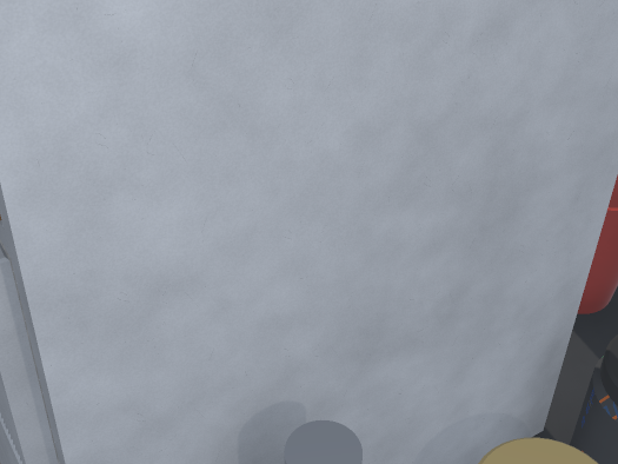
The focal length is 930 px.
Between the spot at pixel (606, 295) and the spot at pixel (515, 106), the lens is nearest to the spot at pixel (515, 106).
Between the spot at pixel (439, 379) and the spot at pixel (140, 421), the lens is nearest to the spot at pixel (140, 421).
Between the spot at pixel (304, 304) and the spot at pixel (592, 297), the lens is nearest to the spot at pixel (304, 304).
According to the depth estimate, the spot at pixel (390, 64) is 33 cm from the camera.
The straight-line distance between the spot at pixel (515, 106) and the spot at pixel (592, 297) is 31 cm.
